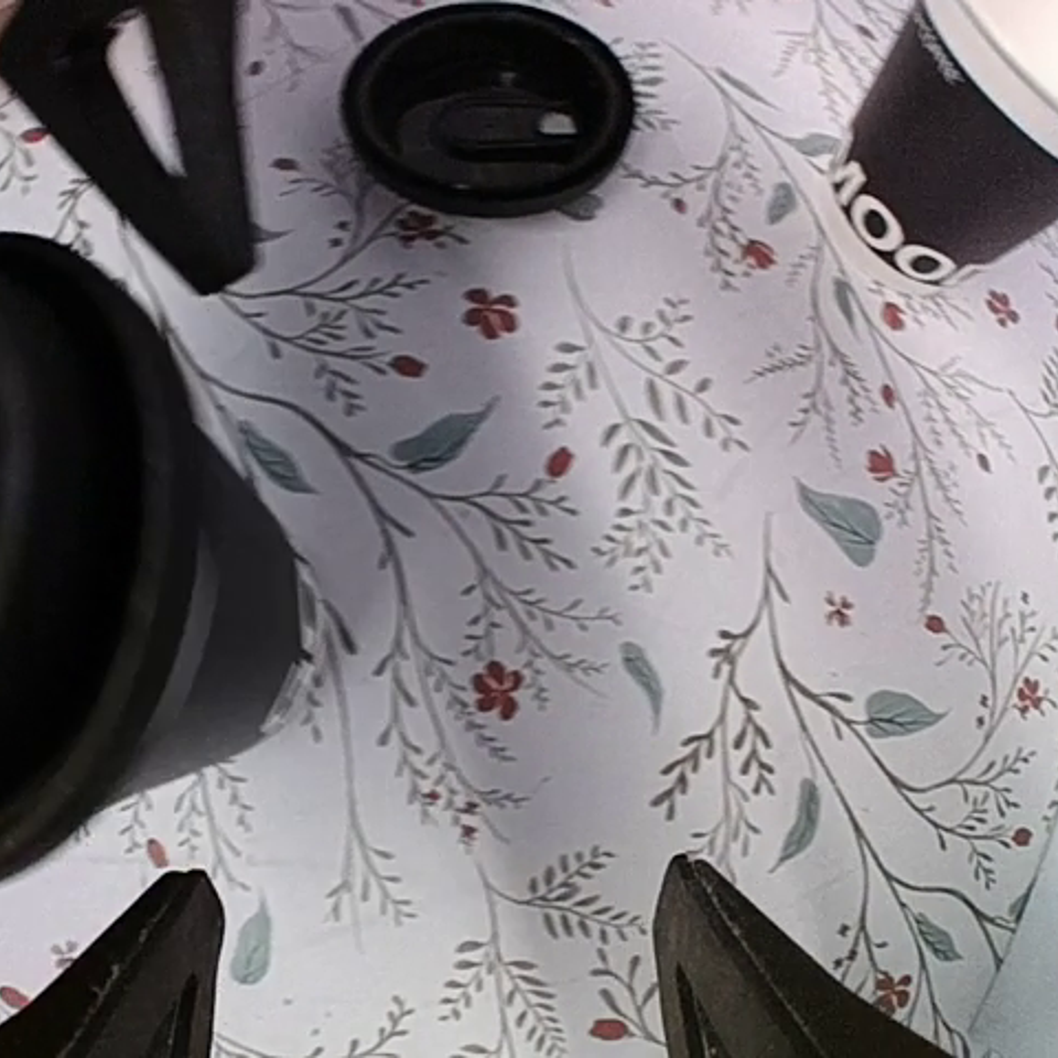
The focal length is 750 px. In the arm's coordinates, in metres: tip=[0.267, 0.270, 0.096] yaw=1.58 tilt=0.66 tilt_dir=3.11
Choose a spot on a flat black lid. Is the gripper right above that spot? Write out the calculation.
Flat black lid: pixel (488, 104)
Where the gripper would land: (424, 807)
Offset right in the picture ≈ 0.026 m
Offset up in the picture ≈ 0.211 m
Picture right, in the arm's axes = (cos(yaw), sin(yaw)) = (cos(1.58), sin(1.58)) = (-0.009, 1.000)
Picture up, in the arm's axes = (-sin(yaw), cos(yaw)) = (-1.000, -0.009)
Move = offset right * picture right + offset up * picture up = 0.026 * (-0.009, 1.000) + 0.211 * (-1.000, -0.009) = (-0.211, 0.024) m
New position = tip + move = (0.267, 0.270) + (-0.211, 0.024) = (0.056, 0.294) m
Length of the move = sqrt((-0.211)^2 + 0.024^2) = 0.212 m
Lined up (within 0.02 m)? 0.212 >= 0.02, so no
